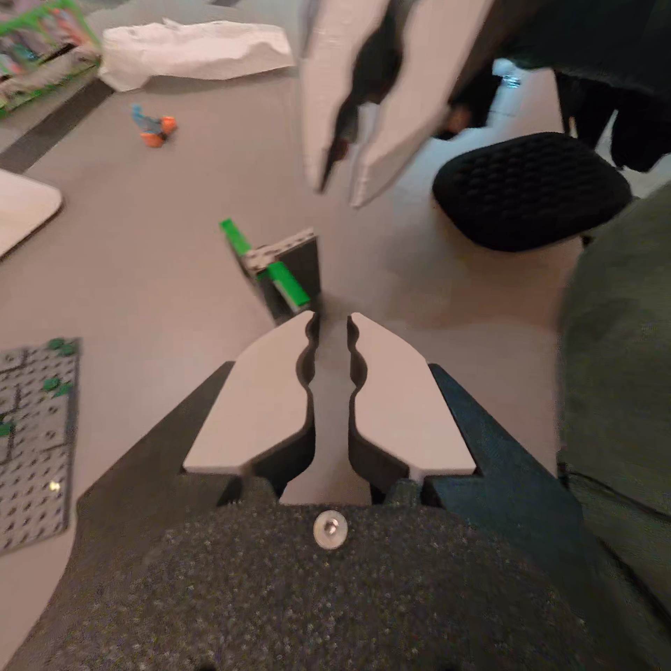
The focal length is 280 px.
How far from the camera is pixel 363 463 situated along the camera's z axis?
72 mm

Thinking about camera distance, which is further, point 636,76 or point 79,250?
point 79,250

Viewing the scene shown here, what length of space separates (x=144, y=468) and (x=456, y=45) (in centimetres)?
18.1

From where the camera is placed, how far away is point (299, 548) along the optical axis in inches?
1.83

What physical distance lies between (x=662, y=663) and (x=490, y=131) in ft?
1.49

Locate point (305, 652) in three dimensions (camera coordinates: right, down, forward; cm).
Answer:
(-0.4, 4.2, 3.7)

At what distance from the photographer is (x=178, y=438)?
0.07 meters

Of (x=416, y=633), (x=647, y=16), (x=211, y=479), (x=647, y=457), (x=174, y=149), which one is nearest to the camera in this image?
(x=416, y=633)

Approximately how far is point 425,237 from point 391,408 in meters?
0.23

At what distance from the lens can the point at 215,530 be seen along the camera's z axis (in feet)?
0.16

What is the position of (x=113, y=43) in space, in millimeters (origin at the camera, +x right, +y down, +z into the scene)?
(-327, -430, 414)

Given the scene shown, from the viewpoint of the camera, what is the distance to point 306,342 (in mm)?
104

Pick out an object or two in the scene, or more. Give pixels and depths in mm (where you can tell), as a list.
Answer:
- white bag (192, 50)
- black seat (530, 188): 265 mm

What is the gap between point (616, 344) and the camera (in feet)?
0.53

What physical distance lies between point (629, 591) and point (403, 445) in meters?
0.17

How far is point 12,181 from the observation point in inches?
11.26

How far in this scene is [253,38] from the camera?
0.42 metres

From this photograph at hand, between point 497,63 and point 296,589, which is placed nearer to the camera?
point 296,589
